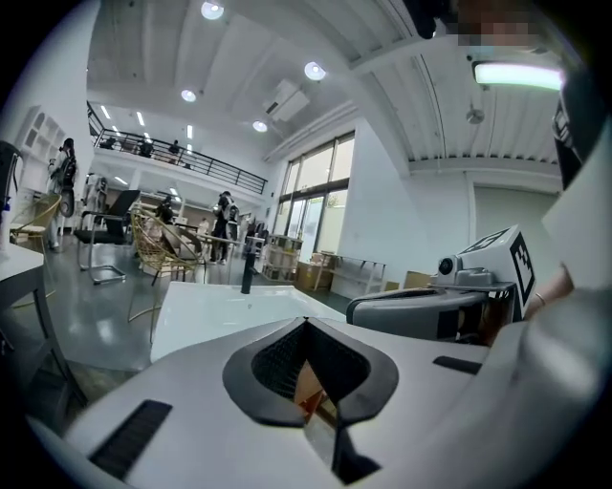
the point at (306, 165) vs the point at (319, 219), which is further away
point at (306, 165)

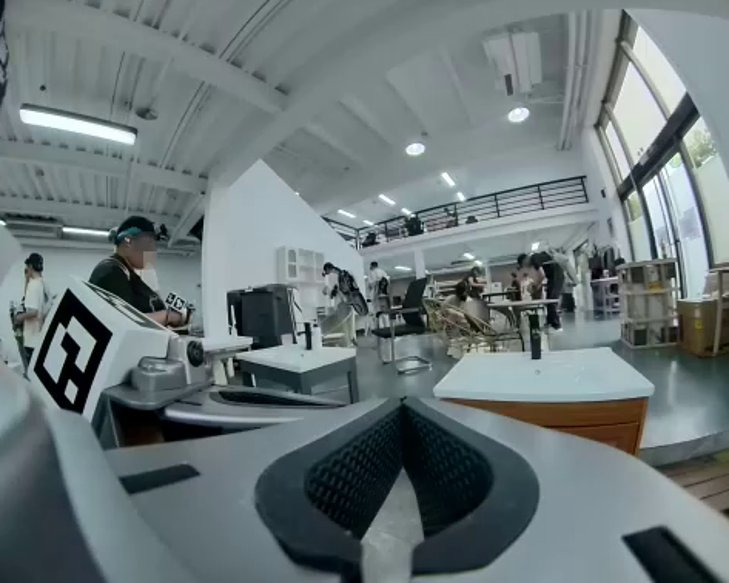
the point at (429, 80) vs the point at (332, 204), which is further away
point at (332, 204)

